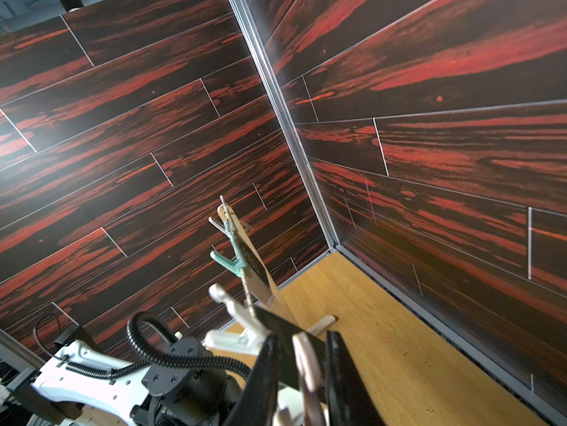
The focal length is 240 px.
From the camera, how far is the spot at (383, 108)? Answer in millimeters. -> 389
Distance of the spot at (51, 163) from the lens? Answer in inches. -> 27
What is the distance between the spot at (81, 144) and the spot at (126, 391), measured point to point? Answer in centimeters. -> 64
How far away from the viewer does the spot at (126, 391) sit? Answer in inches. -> 13
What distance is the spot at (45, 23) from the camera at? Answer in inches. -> 24
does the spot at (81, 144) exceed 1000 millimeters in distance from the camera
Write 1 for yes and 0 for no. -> 0
